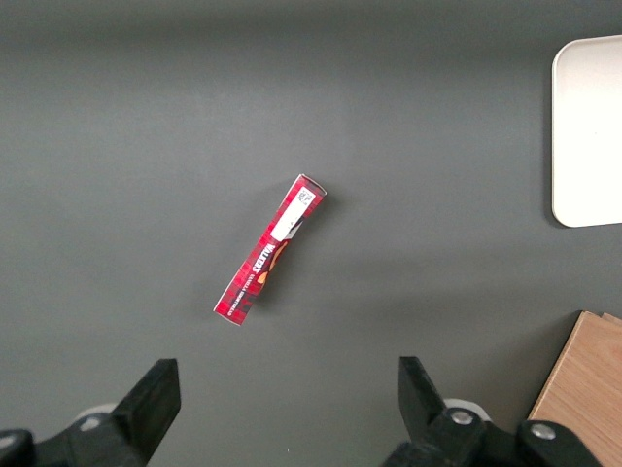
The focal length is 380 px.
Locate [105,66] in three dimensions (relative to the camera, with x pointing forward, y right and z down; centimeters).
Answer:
(52.0, -28.9, -23.9)

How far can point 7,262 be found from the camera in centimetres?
54.3

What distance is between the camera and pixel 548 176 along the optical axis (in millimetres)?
551

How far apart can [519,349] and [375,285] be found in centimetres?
25.5

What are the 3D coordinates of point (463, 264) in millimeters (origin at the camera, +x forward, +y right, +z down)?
(570, 226, 39)

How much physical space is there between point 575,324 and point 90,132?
78.1 cm

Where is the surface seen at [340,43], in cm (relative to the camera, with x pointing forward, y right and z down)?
(51.6, 3.7, -26.8)

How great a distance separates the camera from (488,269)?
57.2 centimetres

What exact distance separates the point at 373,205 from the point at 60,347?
1.743 feet

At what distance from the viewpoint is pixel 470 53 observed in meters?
0.519

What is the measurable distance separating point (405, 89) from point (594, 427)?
53.1 cm

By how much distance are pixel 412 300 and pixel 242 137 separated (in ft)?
1.151

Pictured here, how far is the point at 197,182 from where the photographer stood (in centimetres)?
54.6

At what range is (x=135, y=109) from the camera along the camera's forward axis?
0.530 meters

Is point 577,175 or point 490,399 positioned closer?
point 577,175

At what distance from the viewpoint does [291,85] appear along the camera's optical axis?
526 mm

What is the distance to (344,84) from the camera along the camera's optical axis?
526 millimetres

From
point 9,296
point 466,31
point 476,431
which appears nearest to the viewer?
point 476,431

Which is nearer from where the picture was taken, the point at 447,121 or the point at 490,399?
the point at 447,121

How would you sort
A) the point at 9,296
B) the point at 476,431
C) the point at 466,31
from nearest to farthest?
the point at 476,431 < the point at 466,31 < the point at 9,296

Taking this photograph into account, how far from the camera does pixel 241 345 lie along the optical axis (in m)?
0.589

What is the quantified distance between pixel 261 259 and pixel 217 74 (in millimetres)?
265
